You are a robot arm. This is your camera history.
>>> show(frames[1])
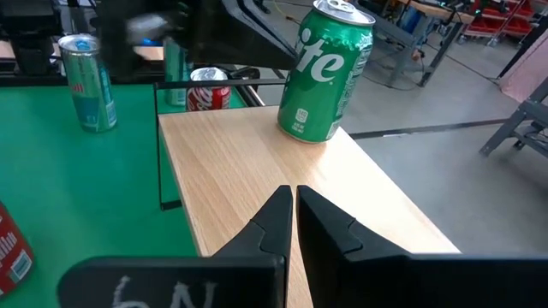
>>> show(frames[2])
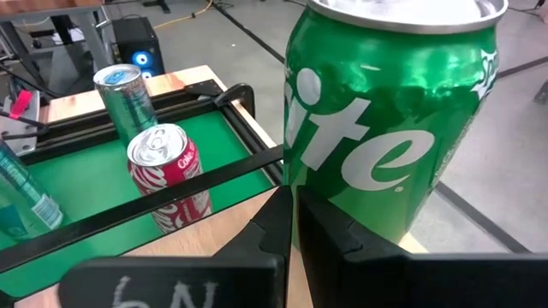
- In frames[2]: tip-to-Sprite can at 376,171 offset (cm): right 2.2, up 1.9, back 1.5
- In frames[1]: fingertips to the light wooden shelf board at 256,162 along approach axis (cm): 14.0
